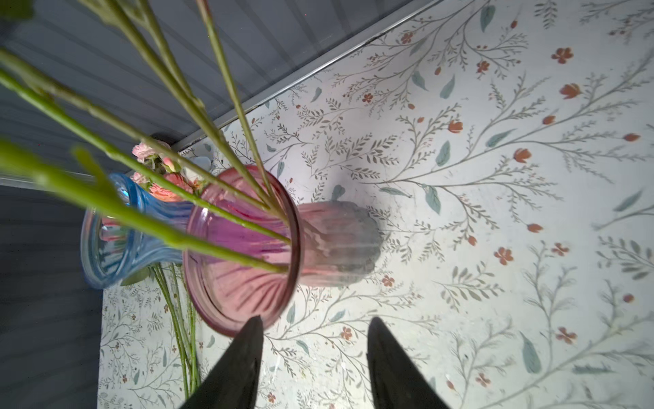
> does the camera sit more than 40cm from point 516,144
nope
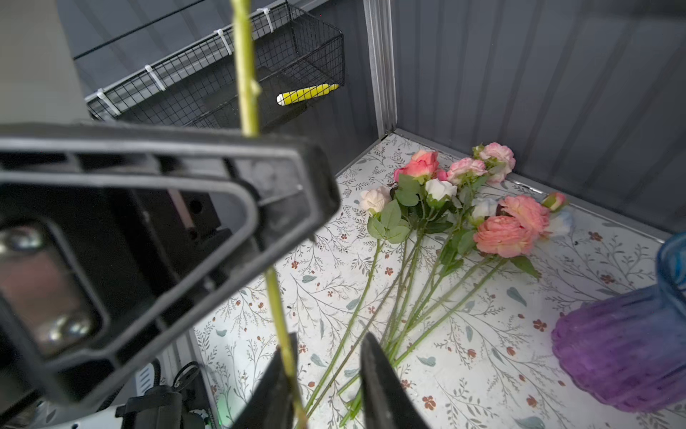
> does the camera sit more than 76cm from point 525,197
nope
